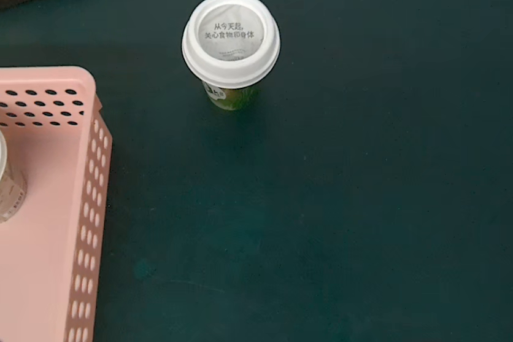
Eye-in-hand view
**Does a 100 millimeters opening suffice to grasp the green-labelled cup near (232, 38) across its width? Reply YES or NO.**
YES.

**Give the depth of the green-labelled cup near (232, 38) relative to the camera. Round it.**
Approximately 0.31 meters.

